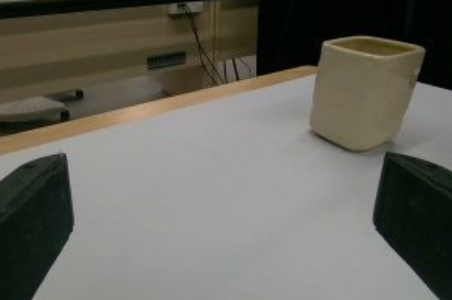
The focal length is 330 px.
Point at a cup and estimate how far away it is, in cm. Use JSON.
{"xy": [366, 93], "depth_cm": 32.1}
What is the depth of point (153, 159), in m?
0.356
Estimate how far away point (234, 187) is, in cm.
31.1
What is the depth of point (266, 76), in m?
0.657
